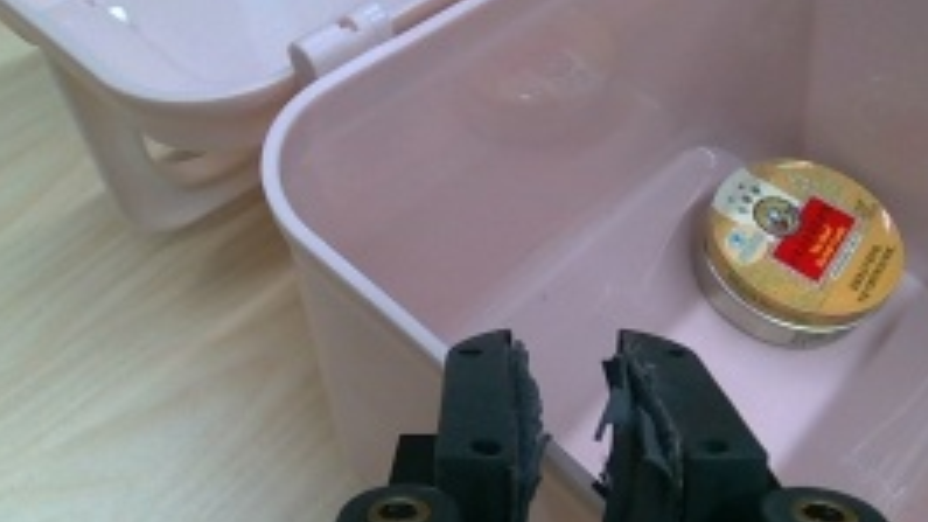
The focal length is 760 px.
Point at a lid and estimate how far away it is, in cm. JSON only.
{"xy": [176, 15], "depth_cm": 19.5}
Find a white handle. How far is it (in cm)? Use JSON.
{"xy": [173, 190], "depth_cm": 24.1}
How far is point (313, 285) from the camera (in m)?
0.12
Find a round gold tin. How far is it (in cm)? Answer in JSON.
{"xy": [803, 243], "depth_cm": 26.5}
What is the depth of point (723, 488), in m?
0.08
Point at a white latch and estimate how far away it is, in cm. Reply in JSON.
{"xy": [358, 33], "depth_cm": 14.5}
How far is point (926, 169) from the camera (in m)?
0.26
